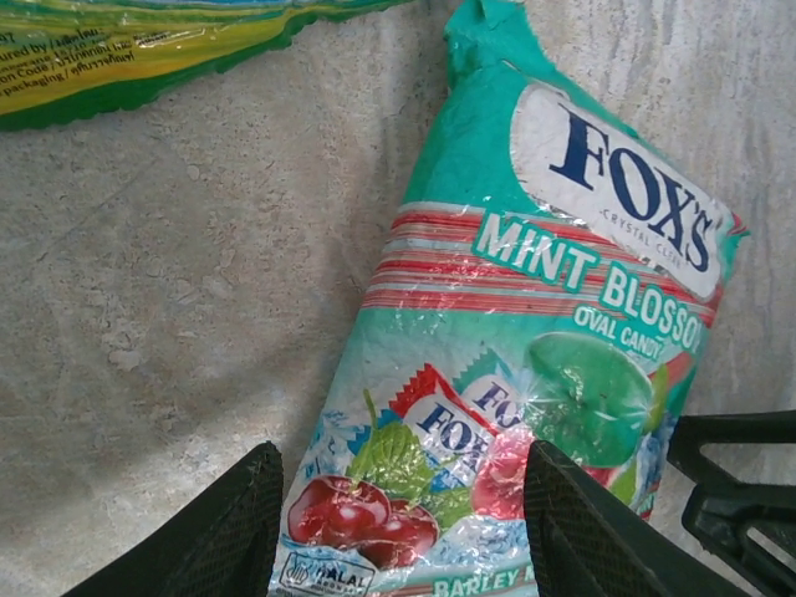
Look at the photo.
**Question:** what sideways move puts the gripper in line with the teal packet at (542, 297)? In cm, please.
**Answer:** right: 3.4 cm

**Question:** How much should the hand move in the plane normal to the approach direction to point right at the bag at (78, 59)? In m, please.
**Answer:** left: 0.053 m, up: 0.072 m

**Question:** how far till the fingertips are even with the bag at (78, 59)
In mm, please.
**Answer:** about 18 mm

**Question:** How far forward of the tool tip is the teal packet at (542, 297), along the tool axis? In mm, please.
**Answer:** about 35 mm

